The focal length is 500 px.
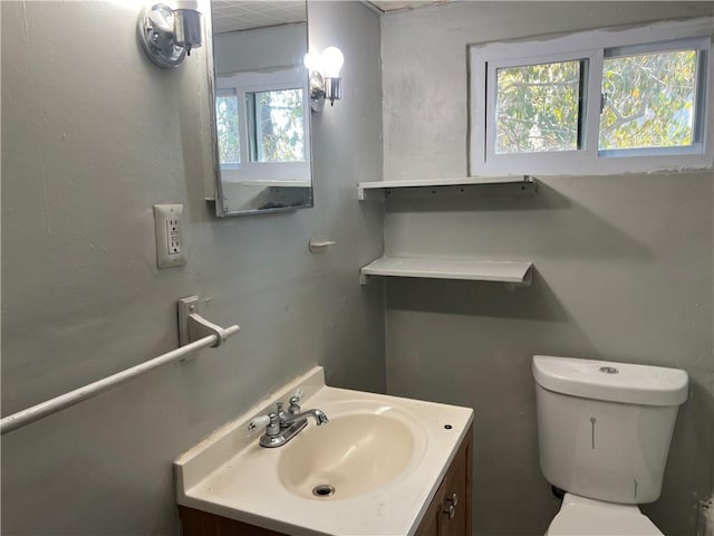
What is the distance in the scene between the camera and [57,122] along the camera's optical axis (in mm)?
768

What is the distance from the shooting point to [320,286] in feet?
5.15

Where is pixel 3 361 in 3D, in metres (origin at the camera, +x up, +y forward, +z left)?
(-0.13, 0.71, 0.50)

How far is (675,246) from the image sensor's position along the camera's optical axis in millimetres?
1627

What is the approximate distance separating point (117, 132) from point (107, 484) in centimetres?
62

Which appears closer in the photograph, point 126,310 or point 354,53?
point 126,310

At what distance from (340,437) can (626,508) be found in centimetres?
98

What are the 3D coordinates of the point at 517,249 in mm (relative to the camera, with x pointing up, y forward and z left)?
(67, 1826, -585)

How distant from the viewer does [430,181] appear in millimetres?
1740

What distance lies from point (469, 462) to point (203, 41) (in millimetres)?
1262

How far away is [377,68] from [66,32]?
4.30 feet

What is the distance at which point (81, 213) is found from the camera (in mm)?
808

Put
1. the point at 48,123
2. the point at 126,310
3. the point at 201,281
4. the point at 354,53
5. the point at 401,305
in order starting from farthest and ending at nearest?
the point at 401,305, the point at 354,53, the point at 201,281, the point at 126,310, the point at 48,123

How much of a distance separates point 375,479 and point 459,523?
281 millimetres

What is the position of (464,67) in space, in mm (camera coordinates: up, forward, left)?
(730, 1822, -392)

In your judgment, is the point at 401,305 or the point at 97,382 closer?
the point at 97,382

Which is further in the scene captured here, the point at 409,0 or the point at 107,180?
the point at 409,0

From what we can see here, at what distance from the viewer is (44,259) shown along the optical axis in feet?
2.48

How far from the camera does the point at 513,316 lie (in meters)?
1.88

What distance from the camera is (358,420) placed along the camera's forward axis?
1.40m

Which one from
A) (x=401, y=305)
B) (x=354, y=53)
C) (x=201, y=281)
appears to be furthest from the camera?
(x=401, y=305)

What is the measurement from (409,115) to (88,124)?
4.37 ft

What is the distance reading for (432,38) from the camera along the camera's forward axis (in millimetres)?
1845
